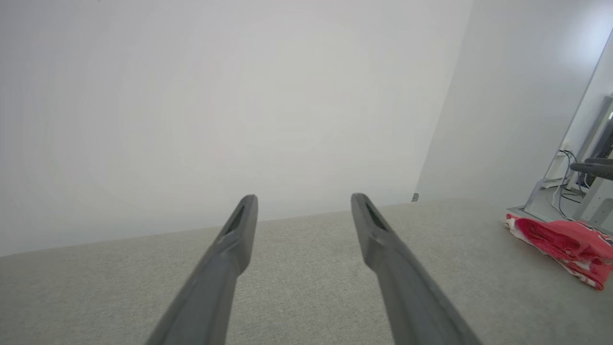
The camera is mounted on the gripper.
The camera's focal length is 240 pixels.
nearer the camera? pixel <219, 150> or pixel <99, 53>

Pixel <99, 53>.

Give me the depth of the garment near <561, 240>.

37.6 cm.

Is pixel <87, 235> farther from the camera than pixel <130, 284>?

Yes.

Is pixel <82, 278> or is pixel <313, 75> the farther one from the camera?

Pixel <313, 75>.

